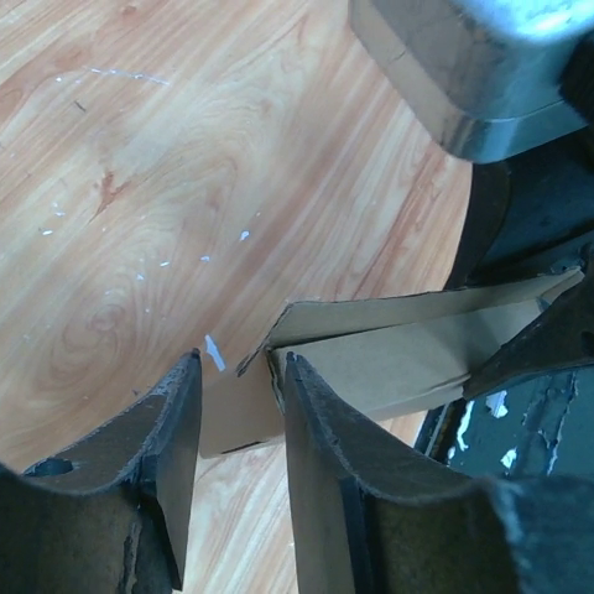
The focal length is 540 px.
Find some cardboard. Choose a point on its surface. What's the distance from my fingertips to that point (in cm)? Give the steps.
Where the fingertips would meet: at (243, 364), depth ≈ 14.9 cm
Cardboard: at (394, 349), depth ≈ 18.1 cm
Forward = object depth - fingertip depth = 18.1 - 14.9 = 3.2 cm
Right of the fingertips ≈ 5.1 cm
Down from the fingertips ≈ -0.1 cm
Total distance = √(forward² + right² + down²) = √(3.2² + 5.1² + (-0.1)²) = 6.0 cm
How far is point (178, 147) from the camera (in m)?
0.278
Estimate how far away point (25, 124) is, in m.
0.250
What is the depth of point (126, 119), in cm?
27.1
